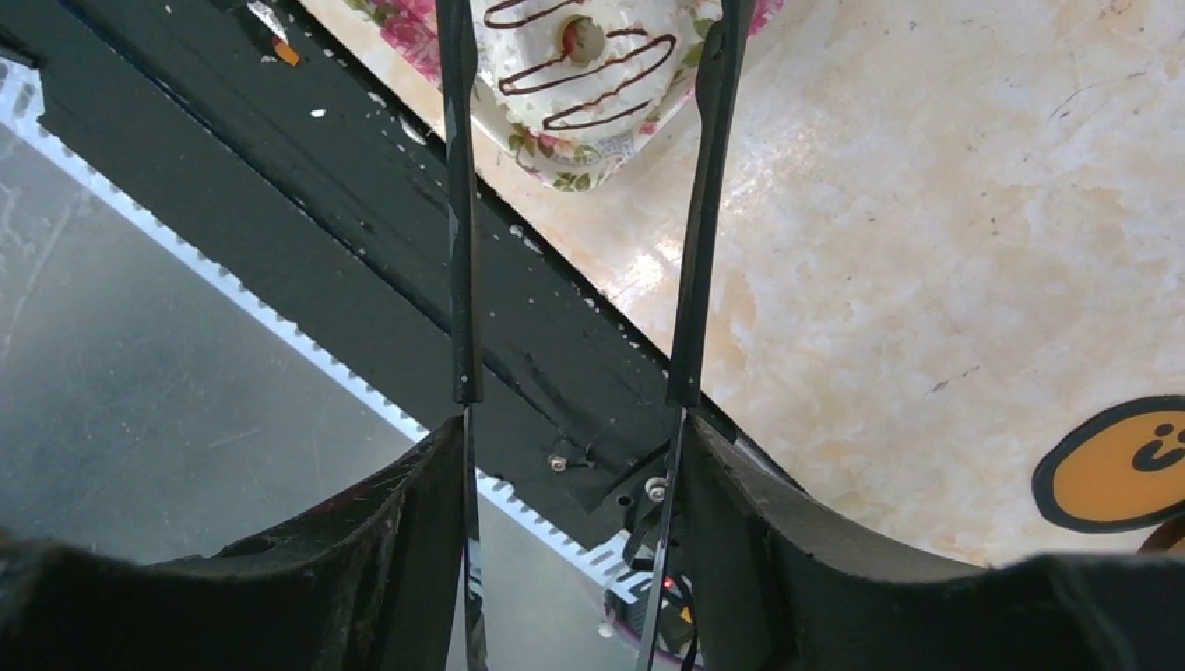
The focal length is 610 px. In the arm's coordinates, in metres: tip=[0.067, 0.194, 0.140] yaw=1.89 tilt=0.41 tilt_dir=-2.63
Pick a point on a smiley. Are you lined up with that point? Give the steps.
Smiley: pixel (1108, 478)
Going straight down, the gripper lands at: (607, 252)
Offset right in the picture ≈ 0.253 m
Offset up in the picture ≈ -0.108 m
Picture right, in the arm's axes = (cos(yaw), sin(yaw)) = (cos(1.89), sin(1.89)) = (-0.314, 0.949)
Picture up, in the arm's axes = (-sin(yaw), cos(yaw)) = (-0.949, -0.314)
Move = offset right × picture right + offset up × picture up = 0.253 × (-0.314, 0.949) + (-0.108) × (-0.949, -0.314) = (0.023, 0.274) m
Goal = tip + move = (0.067, 0.194) + (0.023, 0.274) = (0.090, 0.468) m
Length of the move = √(0.023² + 0.274²) = 0.275 m
Lined up (within 0.02 m)? 0.275 ≥ 0.02, so no
